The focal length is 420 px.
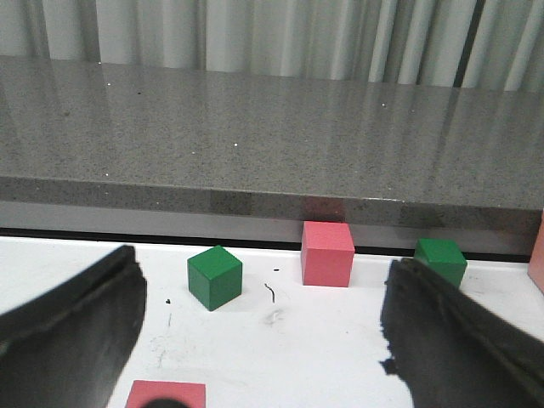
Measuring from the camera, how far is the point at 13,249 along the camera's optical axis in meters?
0.57

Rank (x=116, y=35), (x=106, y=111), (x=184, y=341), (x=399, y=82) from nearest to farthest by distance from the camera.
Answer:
(x=184, y=341)
(x=106, y=111)
(x=116, y=35)
(x=399, y=82)

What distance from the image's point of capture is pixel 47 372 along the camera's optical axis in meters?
0.07

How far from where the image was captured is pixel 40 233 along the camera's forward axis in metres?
0.60

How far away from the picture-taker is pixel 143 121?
764 millimetres

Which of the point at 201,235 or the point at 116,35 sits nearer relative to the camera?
the point at 201,235

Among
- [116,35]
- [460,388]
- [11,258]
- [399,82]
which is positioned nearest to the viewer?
[460,388]

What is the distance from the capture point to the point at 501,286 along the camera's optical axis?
570mm

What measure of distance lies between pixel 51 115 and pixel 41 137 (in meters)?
0.10

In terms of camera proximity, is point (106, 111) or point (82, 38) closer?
point (106, 111)

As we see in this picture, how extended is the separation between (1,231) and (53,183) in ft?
0.41

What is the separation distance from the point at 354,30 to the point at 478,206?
685 mm

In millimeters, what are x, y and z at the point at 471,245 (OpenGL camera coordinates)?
(286, -87, -605)

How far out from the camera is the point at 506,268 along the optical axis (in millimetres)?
605

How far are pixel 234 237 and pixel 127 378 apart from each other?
0.789 feet

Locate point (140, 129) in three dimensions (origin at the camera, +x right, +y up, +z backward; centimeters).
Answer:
(-23.0, 9.6, -72.7)

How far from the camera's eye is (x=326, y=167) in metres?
0.64

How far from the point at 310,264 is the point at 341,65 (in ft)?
2.43

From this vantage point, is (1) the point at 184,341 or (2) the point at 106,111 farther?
(2) the point at 106,111

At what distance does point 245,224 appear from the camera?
59.5 centimetres

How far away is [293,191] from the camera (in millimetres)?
572

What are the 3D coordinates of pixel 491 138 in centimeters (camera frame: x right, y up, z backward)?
(41.6, 8.8, -79.8)

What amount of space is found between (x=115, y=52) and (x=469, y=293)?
1003 mm
